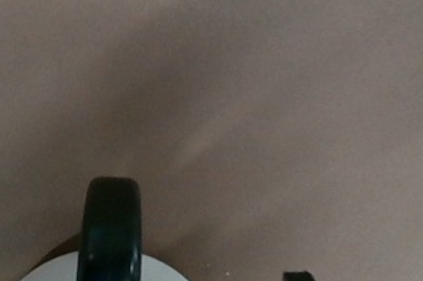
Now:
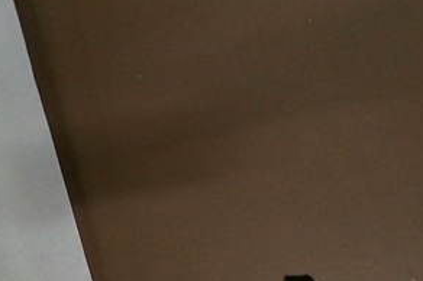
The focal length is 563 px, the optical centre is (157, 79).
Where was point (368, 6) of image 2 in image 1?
[31, 205]
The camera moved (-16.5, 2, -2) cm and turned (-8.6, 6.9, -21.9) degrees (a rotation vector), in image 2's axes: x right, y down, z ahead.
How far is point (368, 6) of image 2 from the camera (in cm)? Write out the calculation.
In image 1: (31, 205)
Lens distortion: small
Corrected for the turn = (31, 205) rotated by (8.6, -6.9, 21.9) degrees = (-62, 54)
Parallax in x = -62 - 368 = -430 px
Pixels from centre = -62 - 157 = -219 px
Depth = (focal length × move right - pixels from centre × move ahead) / parallax = (563 × (-16.5) - (-219) × (-2)) / (-430) = (-9289.5 - 438) / (-430) = -9727.5 / (-430) = 22.6 cm
